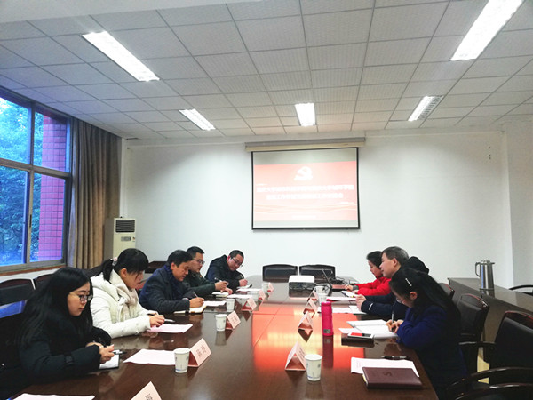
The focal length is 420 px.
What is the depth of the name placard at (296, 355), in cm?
192.7
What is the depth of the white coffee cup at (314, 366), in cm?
170.8
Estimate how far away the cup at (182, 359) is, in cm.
186.5
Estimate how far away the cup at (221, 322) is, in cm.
258.0
